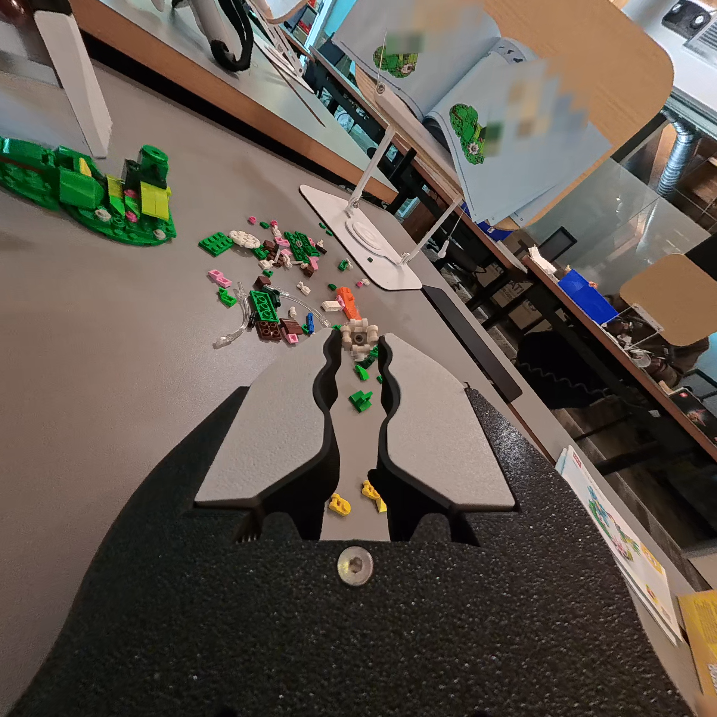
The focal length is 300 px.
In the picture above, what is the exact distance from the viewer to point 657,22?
8.563 feet

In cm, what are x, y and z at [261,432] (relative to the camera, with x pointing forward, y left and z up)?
(7.8, 2.5, -1.9)

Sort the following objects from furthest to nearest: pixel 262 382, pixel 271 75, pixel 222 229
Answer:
pixel 271 75 → pixel 222 229 → pixel 262 382

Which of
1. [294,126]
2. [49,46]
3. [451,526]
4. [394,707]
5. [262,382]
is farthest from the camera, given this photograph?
[294,126]

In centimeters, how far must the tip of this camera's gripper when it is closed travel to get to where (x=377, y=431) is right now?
12.7

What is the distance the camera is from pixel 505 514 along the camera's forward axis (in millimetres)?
61

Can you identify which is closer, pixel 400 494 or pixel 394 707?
pixel 394 707

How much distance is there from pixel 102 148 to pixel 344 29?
43.9 cm

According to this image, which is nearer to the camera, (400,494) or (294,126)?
(400,494)

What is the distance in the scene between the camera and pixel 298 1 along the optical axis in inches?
26.21

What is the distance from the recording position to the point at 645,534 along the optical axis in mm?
485

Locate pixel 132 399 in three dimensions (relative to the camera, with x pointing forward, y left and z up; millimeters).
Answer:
(151, 114, -21)

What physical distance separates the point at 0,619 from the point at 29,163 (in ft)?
0.773

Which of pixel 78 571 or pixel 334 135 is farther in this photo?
pixel 334 135

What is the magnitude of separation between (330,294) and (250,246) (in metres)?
0.093

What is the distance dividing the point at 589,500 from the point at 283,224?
1.778ft

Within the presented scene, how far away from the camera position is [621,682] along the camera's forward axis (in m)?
0.039

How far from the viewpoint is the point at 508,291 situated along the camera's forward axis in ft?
12.897

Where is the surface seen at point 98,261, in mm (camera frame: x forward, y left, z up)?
(185, 160, 60)

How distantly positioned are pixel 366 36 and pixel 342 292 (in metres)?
0.375

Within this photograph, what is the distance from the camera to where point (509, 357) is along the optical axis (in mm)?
3341

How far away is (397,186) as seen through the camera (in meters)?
2.115

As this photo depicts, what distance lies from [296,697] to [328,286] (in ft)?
1.084

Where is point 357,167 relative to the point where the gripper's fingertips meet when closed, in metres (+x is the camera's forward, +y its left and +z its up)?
(0.470, 0.002, 0.379)

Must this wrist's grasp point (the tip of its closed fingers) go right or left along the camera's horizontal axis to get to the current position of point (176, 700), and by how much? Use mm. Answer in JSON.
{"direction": "left", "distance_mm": 23}

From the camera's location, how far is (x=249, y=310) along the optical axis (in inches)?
9.44

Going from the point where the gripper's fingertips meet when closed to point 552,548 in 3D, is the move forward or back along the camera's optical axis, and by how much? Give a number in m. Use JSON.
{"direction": "back", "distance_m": 0.088}
